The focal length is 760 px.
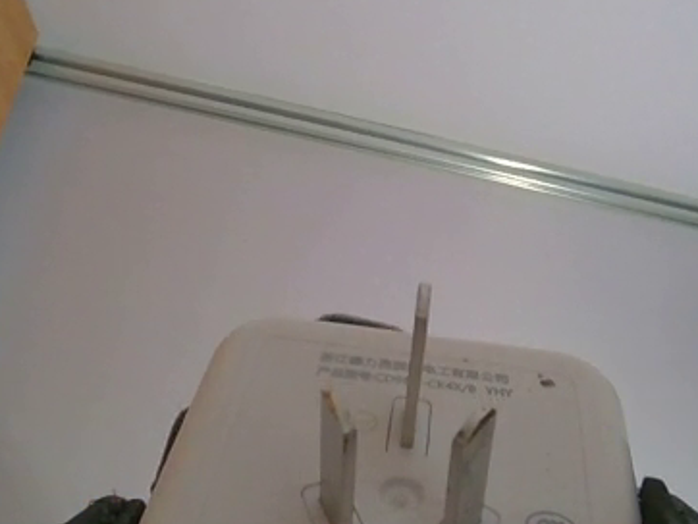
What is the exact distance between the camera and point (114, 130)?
2.973 feet

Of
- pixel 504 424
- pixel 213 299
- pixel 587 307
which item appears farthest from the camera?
pixel 587 307

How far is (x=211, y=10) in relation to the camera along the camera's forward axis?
0.780m

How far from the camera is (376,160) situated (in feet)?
3.072

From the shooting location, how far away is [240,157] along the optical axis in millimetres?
916

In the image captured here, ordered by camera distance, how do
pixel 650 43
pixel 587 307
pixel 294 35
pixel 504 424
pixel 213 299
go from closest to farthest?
pixel 504 424, pixel 650 43, pixel 294 35, pixel 213 299, pixel 587 307

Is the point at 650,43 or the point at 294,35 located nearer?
the point at 650,43

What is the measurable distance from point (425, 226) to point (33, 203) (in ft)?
1.481

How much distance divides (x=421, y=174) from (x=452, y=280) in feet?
0.461

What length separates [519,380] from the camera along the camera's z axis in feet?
0.339

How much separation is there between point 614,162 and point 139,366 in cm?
60.4

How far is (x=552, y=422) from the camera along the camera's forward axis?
0.318 feet

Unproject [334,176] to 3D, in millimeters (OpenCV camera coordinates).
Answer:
(-17, -104, 923)

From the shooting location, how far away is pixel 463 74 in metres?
0.801

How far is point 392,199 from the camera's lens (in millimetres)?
923

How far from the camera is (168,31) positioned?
2.723 ft

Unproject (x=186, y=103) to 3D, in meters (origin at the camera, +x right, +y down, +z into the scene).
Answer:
(-0.195, -0.191, 0.917)

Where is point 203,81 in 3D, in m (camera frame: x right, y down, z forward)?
(-0.173, -0.215, 0.910)

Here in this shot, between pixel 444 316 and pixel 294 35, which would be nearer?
pixel 294 35

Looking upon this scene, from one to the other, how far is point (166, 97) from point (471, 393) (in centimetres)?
87.3

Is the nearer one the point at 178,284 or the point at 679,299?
the point at 178,284

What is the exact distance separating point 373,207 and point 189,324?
257 millimetres

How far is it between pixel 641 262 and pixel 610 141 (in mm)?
171
